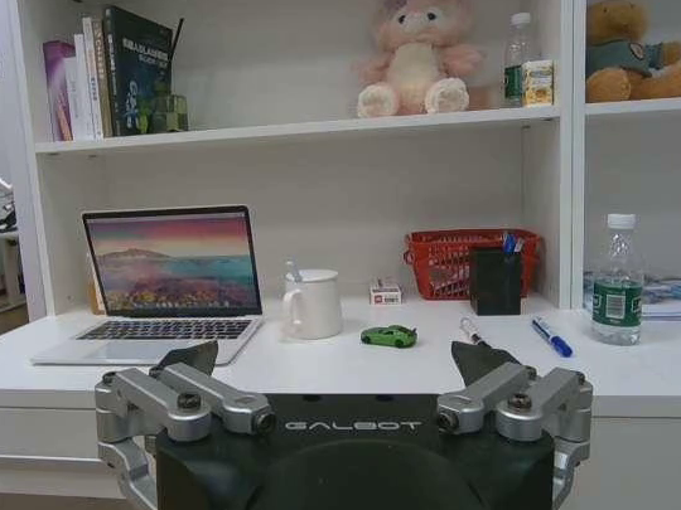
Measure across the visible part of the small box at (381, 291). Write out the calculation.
Actual size ~ 6.1 cm
Opposite edges: (370, 291), (401, 291)
Size in pixels = 401 - 370 = 31 px
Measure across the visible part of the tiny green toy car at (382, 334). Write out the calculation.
Actual size ~ 8.1 cm
Opposite edges: (362, 332), (415, 338)
Size in pixels = sqrt((415 - 362)**2 + (338 - 332)**2) = 53 px
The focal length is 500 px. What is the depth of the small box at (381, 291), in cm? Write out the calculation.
Depth = focal length * actual size / size in pixels = 500 * 6.1 / 31 = 98.4 cm
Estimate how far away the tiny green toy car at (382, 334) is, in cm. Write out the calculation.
Depth = focal length * actual size / size in pixels = 500 * 8.1 / 53 = 76.4 cm
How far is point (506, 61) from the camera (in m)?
0.914
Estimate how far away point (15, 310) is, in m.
4.173
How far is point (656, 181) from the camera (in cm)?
102.6
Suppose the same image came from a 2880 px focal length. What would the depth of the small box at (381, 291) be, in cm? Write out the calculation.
Depth = focal length * actual size / size in pixels = 2880 * 6.1 / 31 = 566.7 cm
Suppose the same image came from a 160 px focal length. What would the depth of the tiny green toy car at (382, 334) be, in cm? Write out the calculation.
Depth = focal length * actual size / size in pixels = 160 * 8.1 / 53 = 24.5 cm
